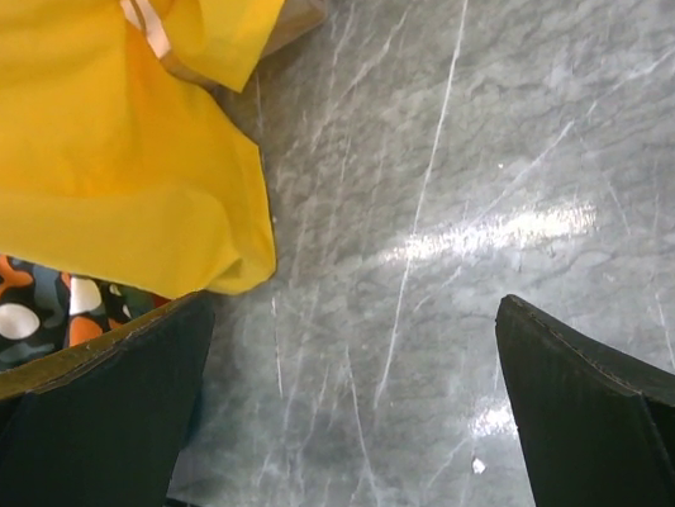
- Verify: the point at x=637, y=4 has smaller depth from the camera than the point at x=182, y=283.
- Yes
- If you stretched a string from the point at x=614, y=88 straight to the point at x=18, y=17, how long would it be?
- 37 centimetres
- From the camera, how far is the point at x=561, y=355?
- 10 centimetres
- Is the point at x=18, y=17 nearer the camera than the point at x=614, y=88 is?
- No
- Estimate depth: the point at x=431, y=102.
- 33 centimetres
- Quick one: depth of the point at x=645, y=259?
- 24 centimetres
